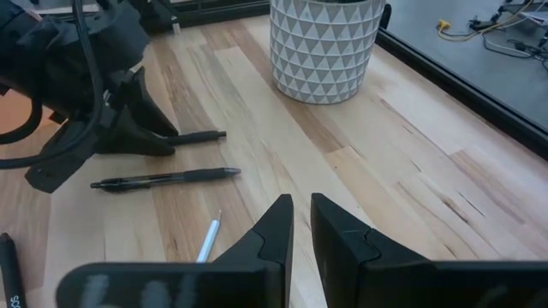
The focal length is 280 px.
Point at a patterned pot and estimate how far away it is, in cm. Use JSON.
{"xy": [322, 32], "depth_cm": 29.3}
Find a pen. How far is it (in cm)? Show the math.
Location: (121, 184)
Opposite edges: (92, 187), (240, 172)
Size in the image = sqrt((240 - 92)^2 + (187 - 172)^2) = 149 px
Actual size: about 14.2 cm
Distance from the camera = focal length * actual size / size in the image = 280 * 14.2 / 149 = 26.7 cm
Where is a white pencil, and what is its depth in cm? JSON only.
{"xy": [216, 223], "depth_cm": 24.2}
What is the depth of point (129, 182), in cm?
26.6
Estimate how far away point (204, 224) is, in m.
0.247
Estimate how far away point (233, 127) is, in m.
0.334
